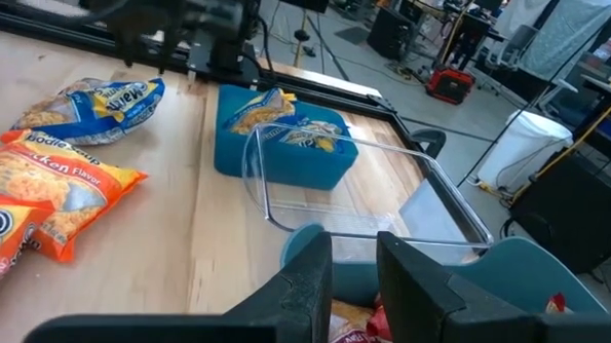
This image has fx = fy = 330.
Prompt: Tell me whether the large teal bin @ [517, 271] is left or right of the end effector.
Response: I'd say right.

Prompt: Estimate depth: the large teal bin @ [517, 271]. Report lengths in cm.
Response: The camera is 32.1cm from the large teal bin @ [517, 271].

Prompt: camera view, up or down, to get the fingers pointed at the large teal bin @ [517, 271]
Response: The gripper should go down.

